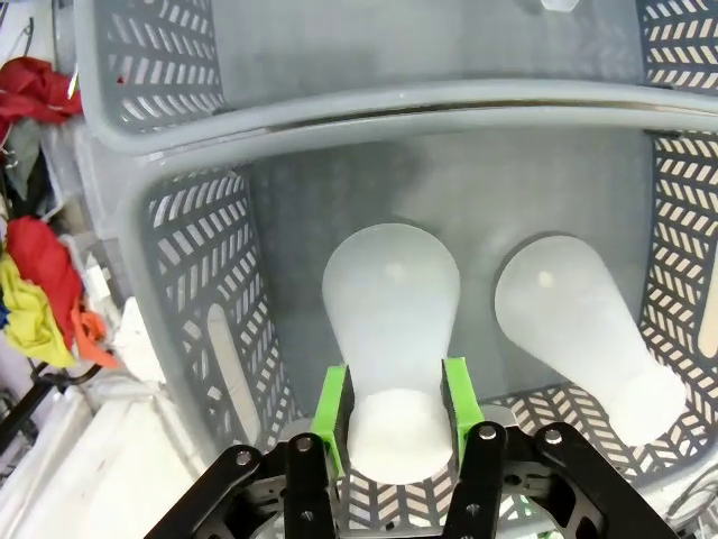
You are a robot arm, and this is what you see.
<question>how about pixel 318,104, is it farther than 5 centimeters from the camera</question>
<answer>yes</answer>
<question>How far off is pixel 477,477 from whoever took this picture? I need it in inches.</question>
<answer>about 3.4 inches</answer>
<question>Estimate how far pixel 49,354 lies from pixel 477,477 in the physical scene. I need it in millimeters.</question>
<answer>about 1396 millimeters</answer>
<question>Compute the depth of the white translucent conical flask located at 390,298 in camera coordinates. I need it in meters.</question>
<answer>about 0.193 meters</answer>
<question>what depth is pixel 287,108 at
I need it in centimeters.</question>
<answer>about 11.1 centimeters</answer>
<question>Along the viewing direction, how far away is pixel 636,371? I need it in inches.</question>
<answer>about 5.9 inches</answer>
